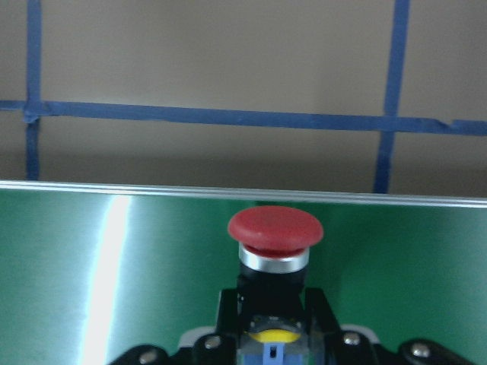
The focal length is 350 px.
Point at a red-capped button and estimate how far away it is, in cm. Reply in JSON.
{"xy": [272, 231], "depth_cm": 14.1}
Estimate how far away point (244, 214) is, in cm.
15.6
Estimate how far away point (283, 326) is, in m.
0.14
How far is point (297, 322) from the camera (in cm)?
13.7
